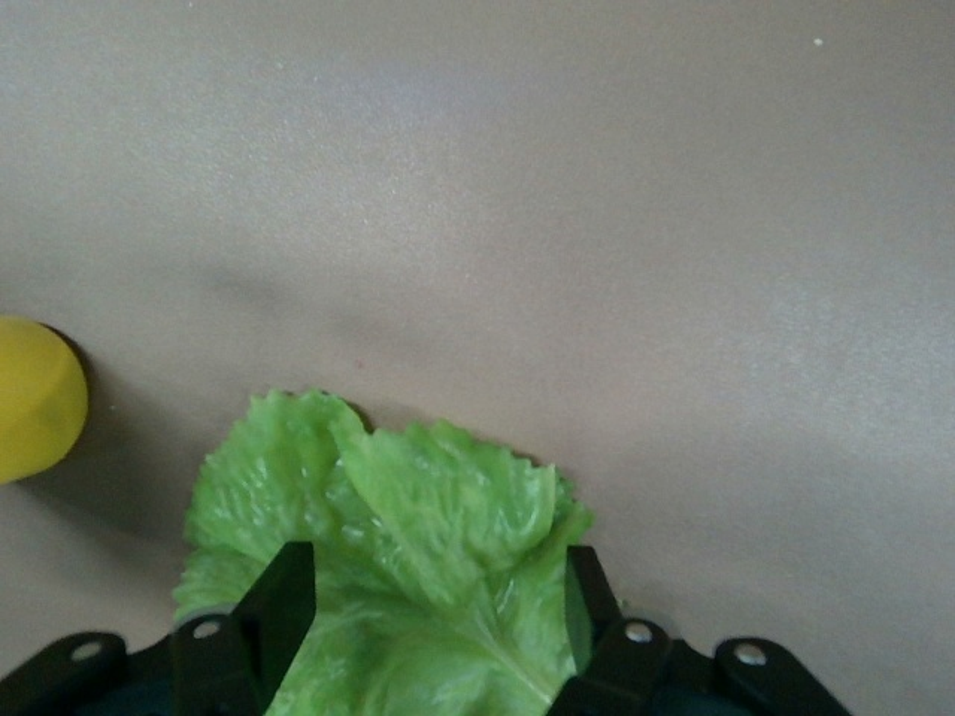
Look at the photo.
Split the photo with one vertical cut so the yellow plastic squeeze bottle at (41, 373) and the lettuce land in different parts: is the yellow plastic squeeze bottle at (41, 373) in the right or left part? left
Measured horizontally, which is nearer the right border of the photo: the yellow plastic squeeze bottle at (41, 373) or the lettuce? the lettuce
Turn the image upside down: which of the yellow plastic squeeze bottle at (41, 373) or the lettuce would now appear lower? the yellow plastic squeeze bottle
